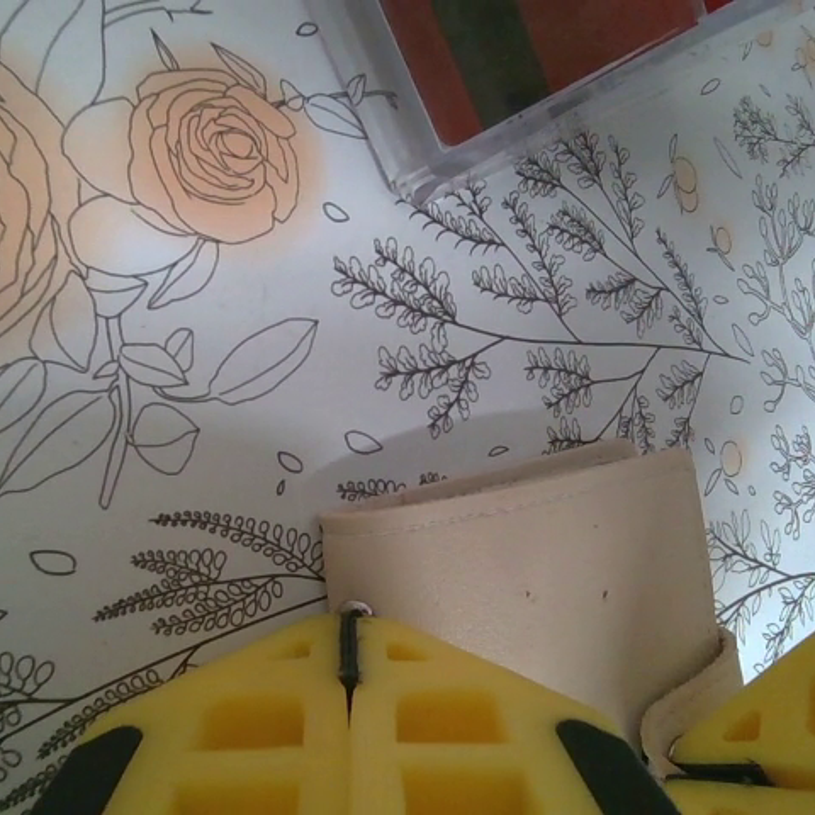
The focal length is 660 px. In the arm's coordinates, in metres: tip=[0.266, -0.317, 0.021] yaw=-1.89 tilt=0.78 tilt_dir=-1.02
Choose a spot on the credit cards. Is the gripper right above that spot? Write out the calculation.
Credit cards: pixel (533, 43)
Going straight down, the gripper lands at: (325, 642)
Error right in the picture: about 0.020 m
Error up in the picture: about 0.088 m
Picture right, in the arm's axes = (cos(yaw), sin(yaw)) = (cos(-1.89), sin(-1.89)) = (-0.314, -0.949)
Picture up, in the arm's axes = (-sin(yaw), cos(yaw)) = (0.949, -0.314)
Move = error right * picture right + error up * picture up = 0.020 * (-0.314, -0.949) + 0.088 * (0.949, -0.314) = (0.077, -0.047) m
Target = tip + move = (0.266, -0.317) + (0.077, -0.047) = (0.343, -0.364) m
Distance to move = sqrt(0.077^2 + (-0.047)^2) = 0.090 m
Lined up (within 0.02 m)? 0.090 >= 0.02, so no
